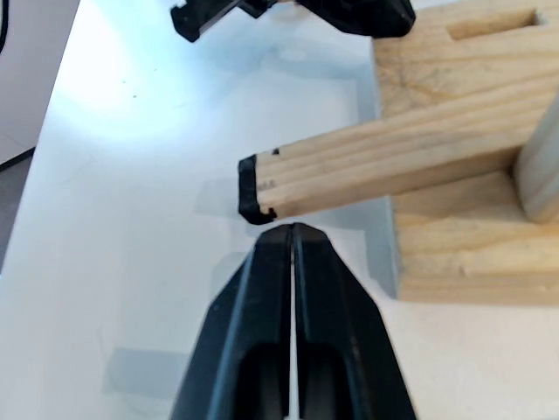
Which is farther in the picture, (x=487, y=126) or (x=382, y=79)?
(x=382, y=79)

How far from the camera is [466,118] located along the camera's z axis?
0.291 ft

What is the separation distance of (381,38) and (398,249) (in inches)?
3.98

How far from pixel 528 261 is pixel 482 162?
32 mm

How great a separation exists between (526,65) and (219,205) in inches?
5.45

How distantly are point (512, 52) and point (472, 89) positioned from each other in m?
0.03

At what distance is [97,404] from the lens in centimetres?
10.2

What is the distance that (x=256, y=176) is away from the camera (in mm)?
94

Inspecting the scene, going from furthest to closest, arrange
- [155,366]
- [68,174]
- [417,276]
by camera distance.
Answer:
1. [68,174]
2. [155,366]
3. [417,276]

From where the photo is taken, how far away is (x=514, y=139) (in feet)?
0.27

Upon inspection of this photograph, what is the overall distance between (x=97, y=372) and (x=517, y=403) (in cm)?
14.6

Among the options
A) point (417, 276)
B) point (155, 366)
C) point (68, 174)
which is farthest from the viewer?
point (68, 174)

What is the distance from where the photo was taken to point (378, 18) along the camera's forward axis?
0.12m

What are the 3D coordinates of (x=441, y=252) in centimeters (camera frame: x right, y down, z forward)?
(4.8, 0.9, 8.1)

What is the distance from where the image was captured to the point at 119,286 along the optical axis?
0.417ft

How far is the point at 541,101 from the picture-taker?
0.09 m

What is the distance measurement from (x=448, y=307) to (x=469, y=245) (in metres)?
0.02

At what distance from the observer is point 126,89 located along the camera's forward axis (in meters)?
0.22

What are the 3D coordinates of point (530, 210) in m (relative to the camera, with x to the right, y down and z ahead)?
(0.072, -0.004, 0.077)

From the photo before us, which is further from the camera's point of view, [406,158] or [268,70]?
[268,70]

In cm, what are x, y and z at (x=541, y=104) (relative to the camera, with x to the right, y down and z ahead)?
(8.5, -3.9, 8.6)

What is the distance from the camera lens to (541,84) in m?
0.09
